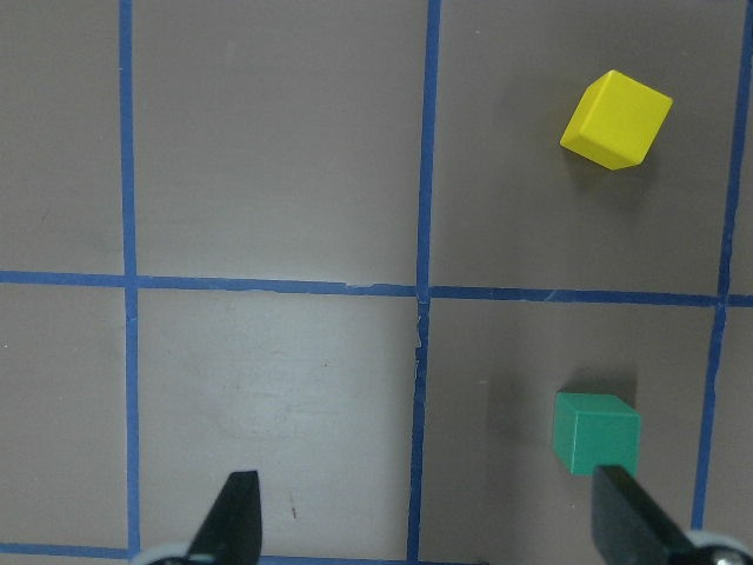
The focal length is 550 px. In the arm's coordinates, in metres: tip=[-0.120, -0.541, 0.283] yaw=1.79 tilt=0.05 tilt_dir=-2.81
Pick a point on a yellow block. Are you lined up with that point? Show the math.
Yellow block: pixel (614, 119)
Where the gripper would land: (400, 333)
Offset right in the picture ≈ 0.151 m
Offset up in the picture ≈ 0.156 m
Picture right, in the arm's axes = (cos(yaw), sin(yaw)) = (cos(1.79), sin(1.79)) = (-0.217, 0.976)
Picture up, in the arm's axes = (-sin(yaw), cos(yaw)) = (-0.976, -0.217)
Move = offset right · picture right + offset up · picture up = 0.151 · (-0.217, 0.976) + 0.156 · (-0.976, -0.217) = (-0.185, 0.114) m
Target = tip + move = (-0.120, -0.541) + (-0.185, 0.114) = (-0.305, -0.427) m
Length of the move = √((-0.185)² + 0.114²) = 0.217 m
Lined up (within 0.02 m)? 0.217 ≥ 0.02, so no
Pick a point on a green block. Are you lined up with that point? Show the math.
Green block: pixel (597, 432)
Where the gripper would land: (400, 333)
Offset right in the picture ≈ 0.143 m
Offset up in the picture ≈ -0.069 m
Picture right, in the arm's axes = (cos(yaw), sin(yaw)) = (cos(1.79), sin(1.79)) = (-0.217, 0.976)
Picture up, in the arm's axes = (-sin(yaw), cos(yaw)) = (-0.976, -0.217)
Move = offset right · picture right + offset up · picture up = 0.143 · (-0.217, 0.976) + (-0.069) · (-0.976, -0.217) = (0.036, 0.155) m
Target = tip + move = (-0.120, -0.541) + (0.036, 0.155) = (-0.084, -0.386) m
Length of the move = √(0.036² + 0.155²) = 0.159 m
Lined up (within 0.02 m)? 0.159 ≥ 0.02, so no
